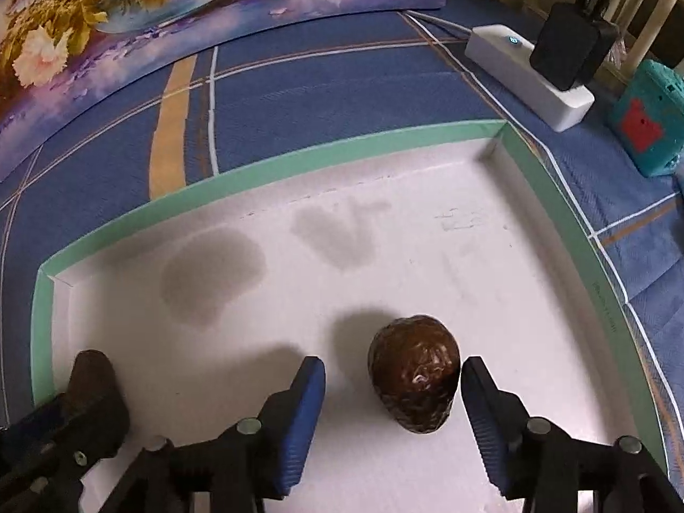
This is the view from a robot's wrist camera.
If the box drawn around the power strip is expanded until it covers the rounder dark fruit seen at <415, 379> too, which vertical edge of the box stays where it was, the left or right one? right
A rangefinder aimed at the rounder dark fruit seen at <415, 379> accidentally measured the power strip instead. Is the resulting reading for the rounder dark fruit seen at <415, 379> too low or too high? too high
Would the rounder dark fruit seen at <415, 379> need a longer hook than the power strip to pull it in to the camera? no
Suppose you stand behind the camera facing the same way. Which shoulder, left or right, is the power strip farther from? left
